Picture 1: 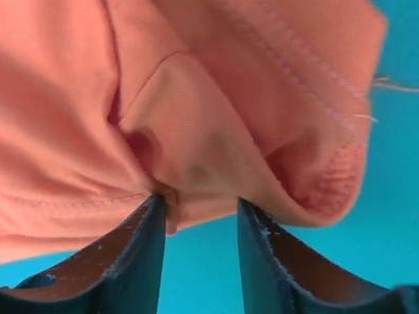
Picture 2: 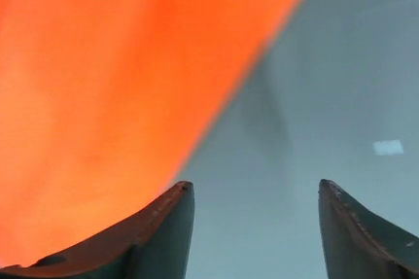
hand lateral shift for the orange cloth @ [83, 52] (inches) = 3.1 to the left
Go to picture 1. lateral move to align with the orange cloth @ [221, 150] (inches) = 0.3 to the right
